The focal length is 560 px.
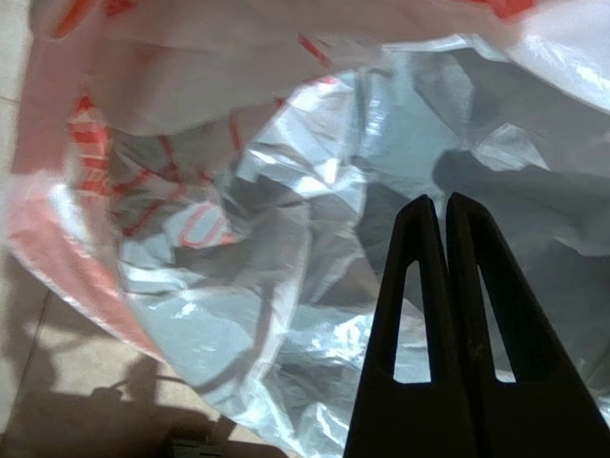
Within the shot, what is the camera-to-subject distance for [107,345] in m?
0.547

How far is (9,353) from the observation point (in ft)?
1.771

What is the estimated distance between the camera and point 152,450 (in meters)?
0.628

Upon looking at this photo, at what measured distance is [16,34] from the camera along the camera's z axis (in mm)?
404

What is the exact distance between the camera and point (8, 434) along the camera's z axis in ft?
1.933

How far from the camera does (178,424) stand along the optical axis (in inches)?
24.17

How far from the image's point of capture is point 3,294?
508 millimetres

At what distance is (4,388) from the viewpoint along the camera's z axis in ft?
1.837

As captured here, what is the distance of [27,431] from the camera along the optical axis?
59.1 cm
